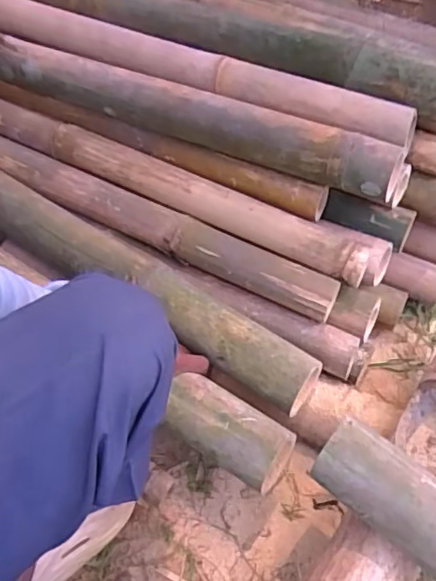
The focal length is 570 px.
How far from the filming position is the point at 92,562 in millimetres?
674

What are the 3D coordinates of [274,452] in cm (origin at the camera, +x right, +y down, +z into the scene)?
(6.0, 17.1, 59.7)

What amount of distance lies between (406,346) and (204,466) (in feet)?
1.12

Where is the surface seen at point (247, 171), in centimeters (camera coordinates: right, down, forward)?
(4.0, -15.7, 75.5)

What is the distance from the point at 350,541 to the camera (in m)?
0.56

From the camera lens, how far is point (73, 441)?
0.39 m

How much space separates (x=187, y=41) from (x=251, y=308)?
394 mm

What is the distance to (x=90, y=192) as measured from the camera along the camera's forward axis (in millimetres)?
794

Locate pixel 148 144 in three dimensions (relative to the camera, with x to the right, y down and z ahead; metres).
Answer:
(-0.099, -0.208, 0.817)

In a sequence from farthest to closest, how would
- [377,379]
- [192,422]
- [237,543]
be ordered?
[377,379] → [237,543] → [192,422]

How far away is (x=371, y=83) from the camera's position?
71.9 centimetres

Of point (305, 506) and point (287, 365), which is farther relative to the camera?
point (305, 506)

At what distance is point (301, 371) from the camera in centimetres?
64.3

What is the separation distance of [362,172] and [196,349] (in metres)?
0.28

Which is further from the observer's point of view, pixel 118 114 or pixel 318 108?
pixel 118 114

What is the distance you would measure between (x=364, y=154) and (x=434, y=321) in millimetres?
312

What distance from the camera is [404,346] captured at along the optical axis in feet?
2.71

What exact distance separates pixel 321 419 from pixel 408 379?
0.16 meters

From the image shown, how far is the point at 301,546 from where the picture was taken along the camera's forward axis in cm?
69.2

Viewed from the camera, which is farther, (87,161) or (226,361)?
(87,161)

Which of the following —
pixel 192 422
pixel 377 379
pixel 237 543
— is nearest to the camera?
pixel 192 422

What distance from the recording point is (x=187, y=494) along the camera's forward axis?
71.4 cm

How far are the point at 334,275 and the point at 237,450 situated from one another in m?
0.24
